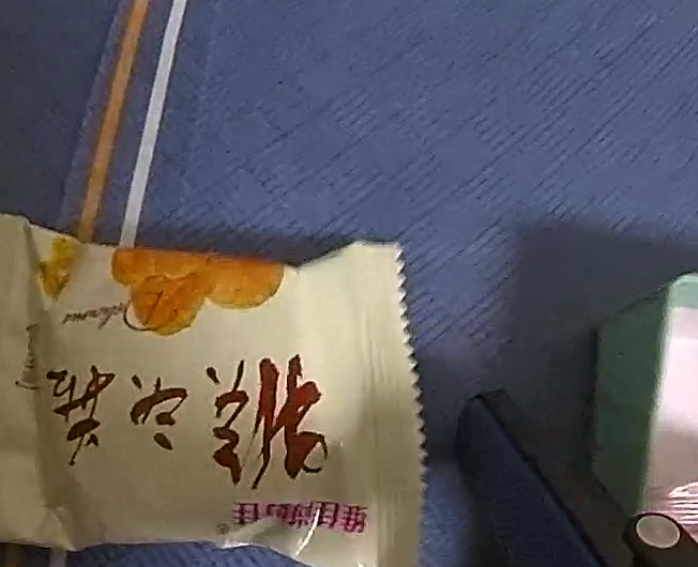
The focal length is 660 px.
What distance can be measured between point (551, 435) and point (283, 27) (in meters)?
0.112

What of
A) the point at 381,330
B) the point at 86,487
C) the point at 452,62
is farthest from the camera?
the point at 452,62

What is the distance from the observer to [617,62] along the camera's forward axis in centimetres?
16.0

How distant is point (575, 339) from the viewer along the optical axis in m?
0.137

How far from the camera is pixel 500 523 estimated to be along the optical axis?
10.5 centimetres

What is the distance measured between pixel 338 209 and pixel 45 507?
0.276ft

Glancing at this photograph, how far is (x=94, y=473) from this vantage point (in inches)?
4.09

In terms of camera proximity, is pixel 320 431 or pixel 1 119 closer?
pixel 320 431

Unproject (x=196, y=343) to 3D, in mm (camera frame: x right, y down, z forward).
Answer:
(-26, 11, 111)

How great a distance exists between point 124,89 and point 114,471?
88 millimetres

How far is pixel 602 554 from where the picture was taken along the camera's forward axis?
77mm

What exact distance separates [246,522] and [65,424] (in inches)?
1.42

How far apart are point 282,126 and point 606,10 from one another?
10.1 cm

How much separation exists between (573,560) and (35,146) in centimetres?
13.5

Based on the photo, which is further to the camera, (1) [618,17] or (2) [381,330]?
(1) [618,17]

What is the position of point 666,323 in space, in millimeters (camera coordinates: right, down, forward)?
(56, 8, 107)

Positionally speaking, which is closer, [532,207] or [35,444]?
[35,444]

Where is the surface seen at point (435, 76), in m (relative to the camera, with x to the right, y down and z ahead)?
(0.022, -0.048, 0.152)

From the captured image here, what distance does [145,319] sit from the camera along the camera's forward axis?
112 millimetres

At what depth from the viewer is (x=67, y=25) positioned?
14.6 cm

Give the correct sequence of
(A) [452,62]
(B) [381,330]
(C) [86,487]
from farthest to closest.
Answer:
(A) [452,62]
(B) [381,330]
(C) [86,487]

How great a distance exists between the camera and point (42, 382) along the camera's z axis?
110mm

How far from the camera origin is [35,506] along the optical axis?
10.4 centimetres
